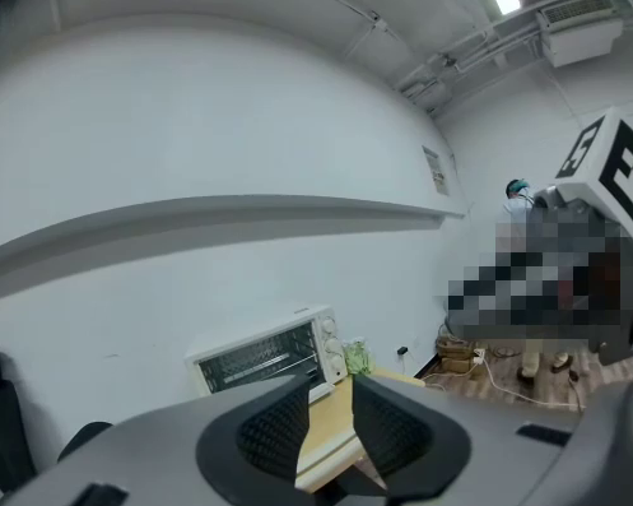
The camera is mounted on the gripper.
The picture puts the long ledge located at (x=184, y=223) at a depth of 2.5 ft.
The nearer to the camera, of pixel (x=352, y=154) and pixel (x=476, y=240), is pixel (x=352, y=154).
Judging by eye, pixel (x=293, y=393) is 0.3 ft from the camera.
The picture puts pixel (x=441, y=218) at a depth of 6.5 ft.
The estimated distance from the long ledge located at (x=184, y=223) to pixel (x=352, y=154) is 3.3 ft.
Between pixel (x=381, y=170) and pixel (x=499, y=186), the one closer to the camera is pixel (x=381, y=170).
